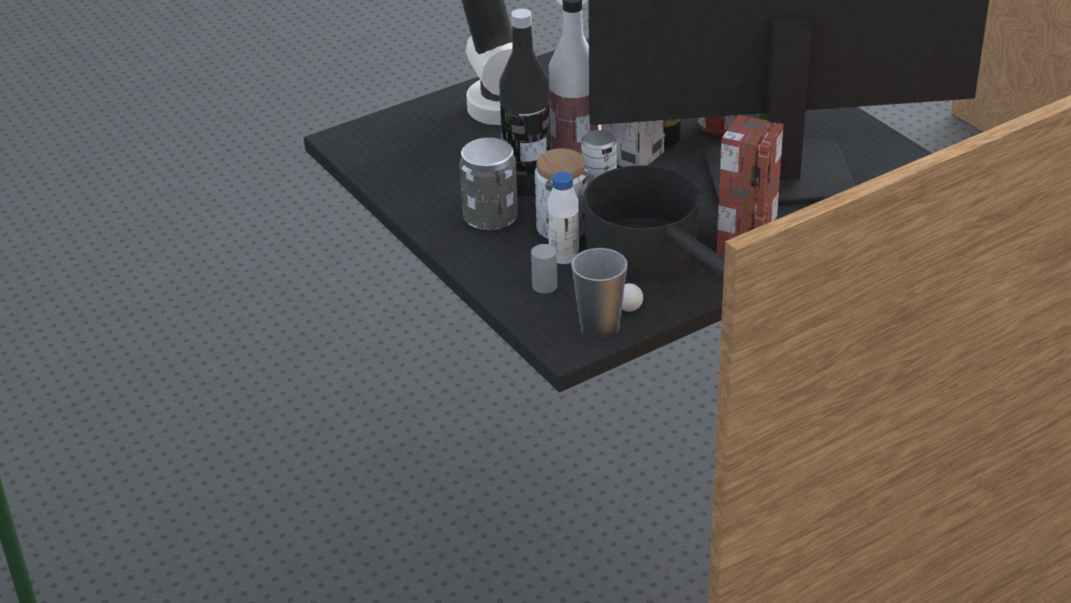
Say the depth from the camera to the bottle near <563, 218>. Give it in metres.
2.52
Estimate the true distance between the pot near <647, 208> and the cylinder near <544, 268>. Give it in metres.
0.24
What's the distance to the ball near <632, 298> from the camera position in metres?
2.45
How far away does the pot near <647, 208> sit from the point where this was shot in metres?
2.64
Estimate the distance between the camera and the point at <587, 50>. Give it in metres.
2.64
